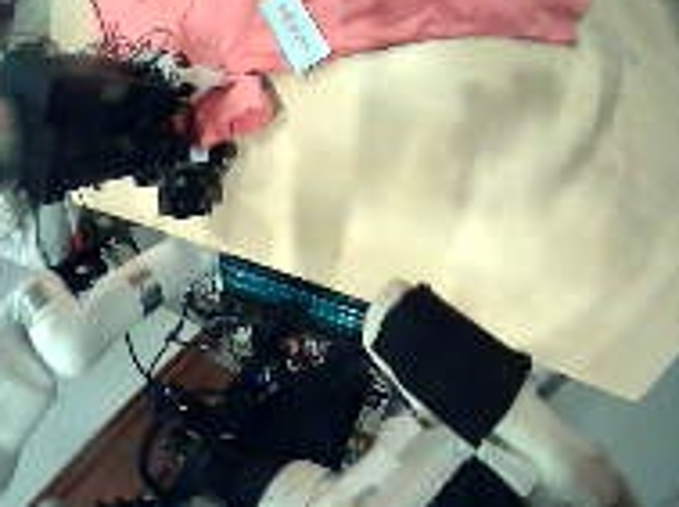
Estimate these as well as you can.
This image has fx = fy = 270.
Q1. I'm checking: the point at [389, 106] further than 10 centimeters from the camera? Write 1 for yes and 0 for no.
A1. 1

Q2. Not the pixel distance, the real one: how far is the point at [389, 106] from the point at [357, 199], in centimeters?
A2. 10.0

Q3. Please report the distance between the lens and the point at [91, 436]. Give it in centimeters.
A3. 88.0

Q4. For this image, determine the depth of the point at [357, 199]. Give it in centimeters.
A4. 29.4

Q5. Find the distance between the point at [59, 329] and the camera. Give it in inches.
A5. 8.9

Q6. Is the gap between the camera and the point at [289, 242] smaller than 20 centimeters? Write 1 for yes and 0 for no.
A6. 0

